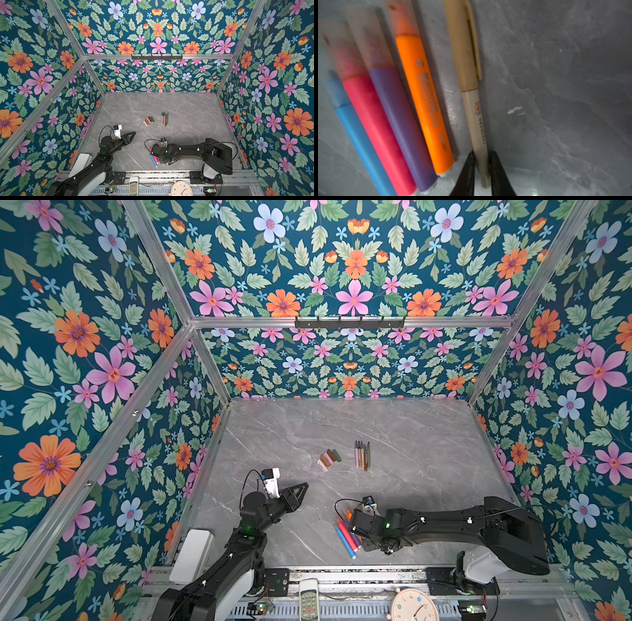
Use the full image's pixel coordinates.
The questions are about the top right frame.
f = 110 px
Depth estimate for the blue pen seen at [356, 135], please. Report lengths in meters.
Approx. 0.080 meters.
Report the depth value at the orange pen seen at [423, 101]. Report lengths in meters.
Approx. 0.075 meters.
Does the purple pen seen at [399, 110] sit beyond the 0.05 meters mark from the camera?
Yes.
